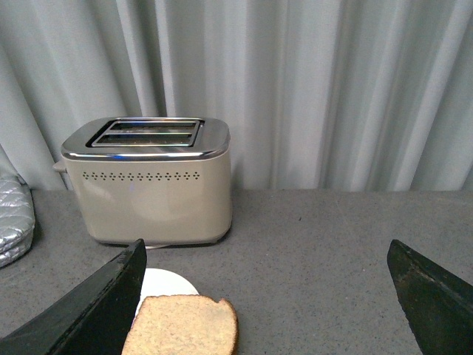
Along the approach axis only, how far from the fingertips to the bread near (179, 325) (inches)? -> About 5.8 in.
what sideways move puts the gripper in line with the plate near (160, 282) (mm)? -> 122 mm left.
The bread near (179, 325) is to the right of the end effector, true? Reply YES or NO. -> NO.
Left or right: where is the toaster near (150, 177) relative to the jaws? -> Left.
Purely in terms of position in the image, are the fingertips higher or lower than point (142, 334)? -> Higher.
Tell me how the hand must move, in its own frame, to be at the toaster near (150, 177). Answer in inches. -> 5.3 in left, 5.4 in down and 11.6 in forward.
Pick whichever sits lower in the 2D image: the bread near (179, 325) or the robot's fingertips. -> The bread near (179, 325).
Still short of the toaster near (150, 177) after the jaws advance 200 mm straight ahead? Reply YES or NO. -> YES.
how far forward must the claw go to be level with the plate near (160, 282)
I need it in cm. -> About 22.3 cm.
